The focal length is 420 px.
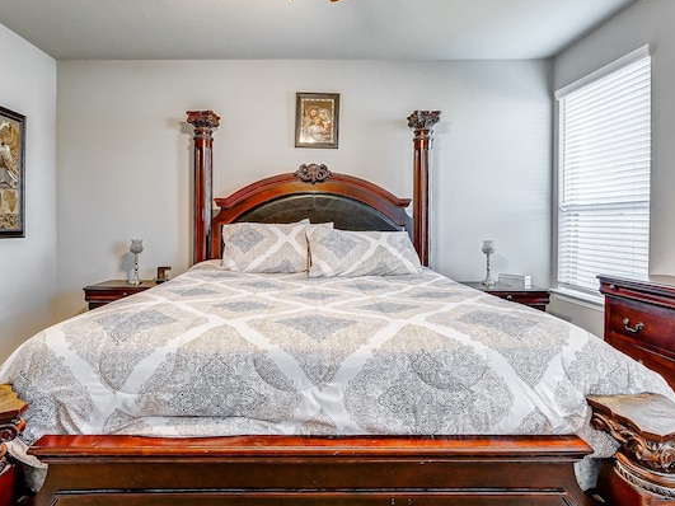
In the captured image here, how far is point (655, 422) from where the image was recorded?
1.16m

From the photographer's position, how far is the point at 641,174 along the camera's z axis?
2.79 m

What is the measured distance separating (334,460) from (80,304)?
3.24 metres

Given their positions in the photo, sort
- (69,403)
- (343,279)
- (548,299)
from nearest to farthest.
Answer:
(69,403)
(343,279)
(548,299)

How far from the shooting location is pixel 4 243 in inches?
114

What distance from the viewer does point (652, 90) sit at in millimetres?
2658

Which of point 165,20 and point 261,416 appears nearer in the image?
point 261,416

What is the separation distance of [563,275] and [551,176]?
86cm

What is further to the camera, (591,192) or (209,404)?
(591,192)

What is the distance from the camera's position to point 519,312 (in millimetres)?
1660

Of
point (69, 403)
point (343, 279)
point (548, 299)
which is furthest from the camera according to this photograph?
point (548, 299)

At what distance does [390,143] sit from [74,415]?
3064 millimetres

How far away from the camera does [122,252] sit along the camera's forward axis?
3503 mm

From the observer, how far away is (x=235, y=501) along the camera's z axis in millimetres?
1208

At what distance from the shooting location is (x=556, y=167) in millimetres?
3651

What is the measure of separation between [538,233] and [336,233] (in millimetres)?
1906

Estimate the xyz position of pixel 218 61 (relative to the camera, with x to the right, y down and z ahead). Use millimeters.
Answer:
(-1026, -1637, 3493)

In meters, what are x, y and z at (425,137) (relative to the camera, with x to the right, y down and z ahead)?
(0.72, -0.95, 3.46)

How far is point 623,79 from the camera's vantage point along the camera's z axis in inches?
114

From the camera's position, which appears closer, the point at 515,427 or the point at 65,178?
the point at 515,427

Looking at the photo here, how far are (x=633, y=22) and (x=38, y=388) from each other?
147 inches

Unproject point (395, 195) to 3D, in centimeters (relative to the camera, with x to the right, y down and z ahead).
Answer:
(50, -51, 366)

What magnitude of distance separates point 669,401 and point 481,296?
2.68 feet
